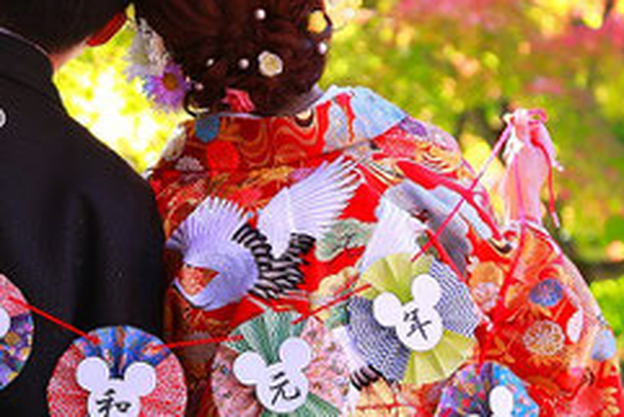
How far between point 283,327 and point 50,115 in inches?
15.0

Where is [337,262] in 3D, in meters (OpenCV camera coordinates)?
(0.03, 0.07, 2.35)

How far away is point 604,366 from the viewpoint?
2579 mm

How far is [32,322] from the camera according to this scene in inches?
88.0

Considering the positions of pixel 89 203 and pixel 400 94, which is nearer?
pixel 89 203

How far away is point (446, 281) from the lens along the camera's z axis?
2.39 meters

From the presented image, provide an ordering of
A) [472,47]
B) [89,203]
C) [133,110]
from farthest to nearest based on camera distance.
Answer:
[472,47] > [133,110] > [89,203]

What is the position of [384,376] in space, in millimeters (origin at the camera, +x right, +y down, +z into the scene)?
(86, 200, 2321)

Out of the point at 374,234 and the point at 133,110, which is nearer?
the point at 374,234

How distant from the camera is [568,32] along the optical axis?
6.87m

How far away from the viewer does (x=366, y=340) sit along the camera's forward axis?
91.1 inches

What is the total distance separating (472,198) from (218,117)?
34 centimetres

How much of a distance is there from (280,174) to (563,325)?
0.42m

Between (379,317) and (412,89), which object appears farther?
(412,89)

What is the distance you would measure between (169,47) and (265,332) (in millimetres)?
386

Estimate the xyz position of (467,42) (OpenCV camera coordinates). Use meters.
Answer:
(0.51, -0.54, 6.38)

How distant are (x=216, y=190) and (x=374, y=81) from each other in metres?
4.06

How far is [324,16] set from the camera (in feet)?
7.88

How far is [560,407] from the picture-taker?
2504mm

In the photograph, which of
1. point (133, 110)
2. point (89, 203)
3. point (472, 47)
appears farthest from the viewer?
point (472, 47)

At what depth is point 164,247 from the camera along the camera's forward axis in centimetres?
239

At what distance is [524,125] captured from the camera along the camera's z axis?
269cm

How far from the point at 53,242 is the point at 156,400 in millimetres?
224
